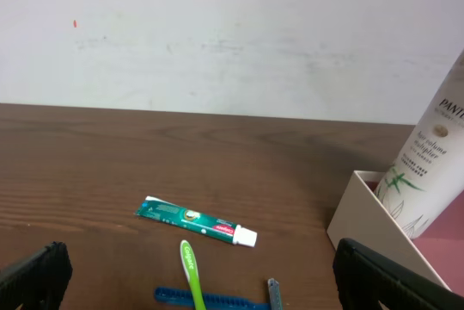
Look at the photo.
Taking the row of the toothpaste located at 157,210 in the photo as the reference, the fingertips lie below it.
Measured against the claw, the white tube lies right.
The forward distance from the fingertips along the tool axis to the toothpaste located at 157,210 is 20 cm.
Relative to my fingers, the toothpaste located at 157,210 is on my left.
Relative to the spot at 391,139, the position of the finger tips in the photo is lower.
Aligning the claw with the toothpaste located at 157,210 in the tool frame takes 4 cm to the left and 13 cm down.
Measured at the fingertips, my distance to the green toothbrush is 19 cm.
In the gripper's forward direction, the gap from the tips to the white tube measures 12 cm.
